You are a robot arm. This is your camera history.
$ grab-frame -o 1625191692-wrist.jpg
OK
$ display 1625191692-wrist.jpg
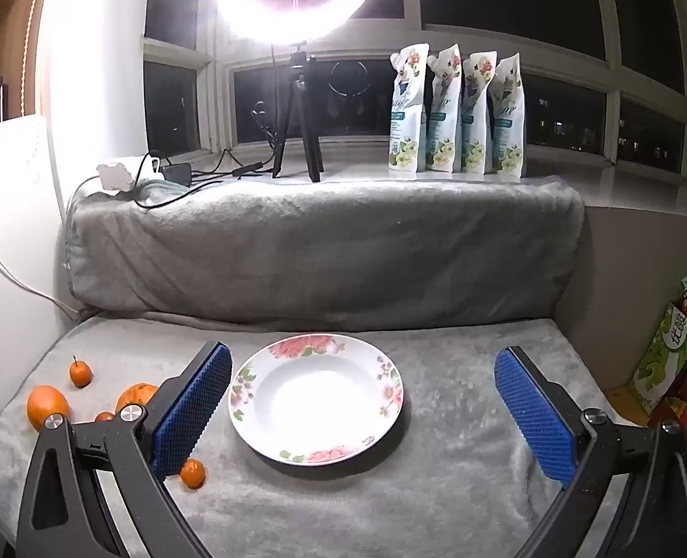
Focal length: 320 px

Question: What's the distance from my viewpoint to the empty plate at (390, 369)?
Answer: roughly 33 cm

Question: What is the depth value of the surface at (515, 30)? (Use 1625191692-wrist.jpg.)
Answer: roughly 77 cm

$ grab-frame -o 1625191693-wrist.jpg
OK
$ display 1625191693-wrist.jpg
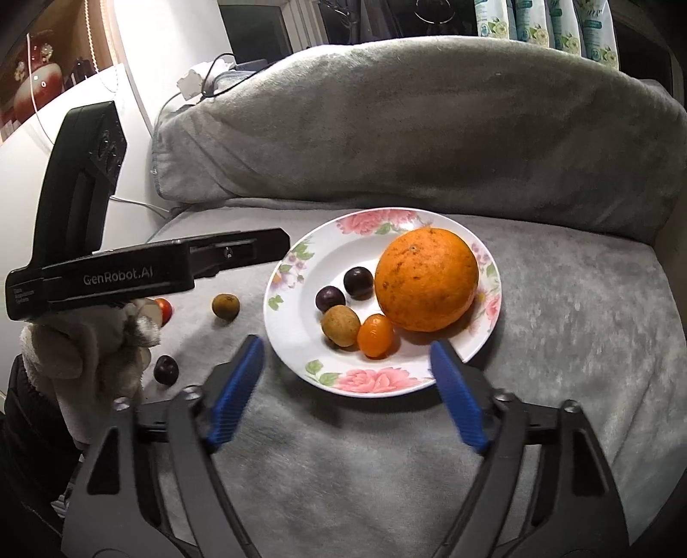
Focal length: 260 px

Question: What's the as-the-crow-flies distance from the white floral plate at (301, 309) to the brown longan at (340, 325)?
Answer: roughly 4 cm

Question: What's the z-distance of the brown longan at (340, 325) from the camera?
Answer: roughly 18 cm

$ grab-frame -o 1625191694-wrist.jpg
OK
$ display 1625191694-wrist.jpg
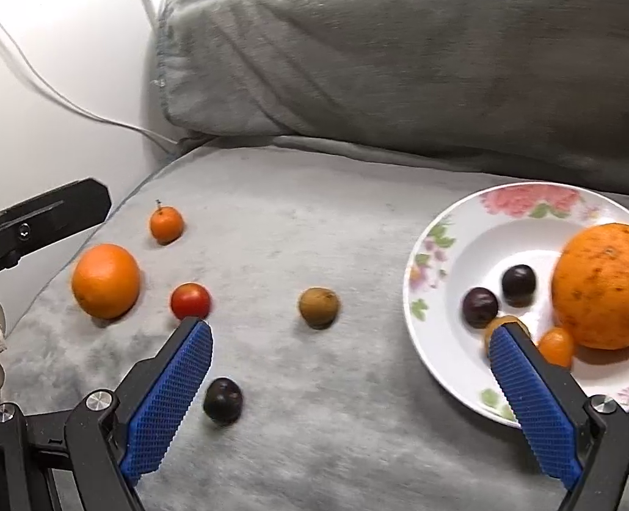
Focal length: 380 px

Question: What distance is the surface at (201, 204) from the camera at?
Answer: roughly 40 cm

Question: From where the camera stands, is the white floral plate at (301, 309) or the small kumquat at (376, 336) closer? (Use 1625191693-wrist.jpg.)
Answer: the small kumquat

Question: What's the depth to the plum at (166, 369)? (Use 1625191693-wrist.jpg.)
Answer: roughly 18 cm

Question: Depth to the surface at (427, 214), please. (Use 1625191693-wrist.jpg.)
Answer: roughly 23 cm

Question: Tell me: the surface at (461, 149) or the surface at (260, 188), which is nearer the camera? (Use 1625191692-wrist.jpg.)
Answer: the surface at (260, 188)

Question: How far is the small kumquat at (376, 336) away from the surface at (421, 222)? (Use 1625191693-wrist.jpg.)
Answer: roughly 12 cm

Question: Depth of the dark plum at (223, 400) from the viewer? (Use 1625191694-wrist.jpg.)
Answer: roughly 21 cm

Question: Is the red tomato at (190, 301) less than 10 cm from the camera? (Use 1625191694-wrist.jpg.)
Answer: no

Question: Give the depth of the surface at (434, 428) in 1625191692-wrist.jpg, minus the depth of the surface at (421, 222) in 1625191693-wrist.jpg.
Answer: 5 cm

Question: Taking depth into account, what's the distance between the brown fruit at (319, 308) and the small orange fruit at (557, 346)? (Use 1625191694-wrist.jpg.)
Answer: roughly 15 cm

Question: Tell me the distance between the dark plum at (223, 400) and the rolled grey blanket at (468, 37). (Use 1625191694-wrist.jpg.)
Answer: roughly 30 cm

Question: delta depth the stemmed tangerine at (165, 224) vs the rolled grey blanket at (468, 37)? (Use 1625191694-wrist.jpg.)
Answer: roughly 14 cm

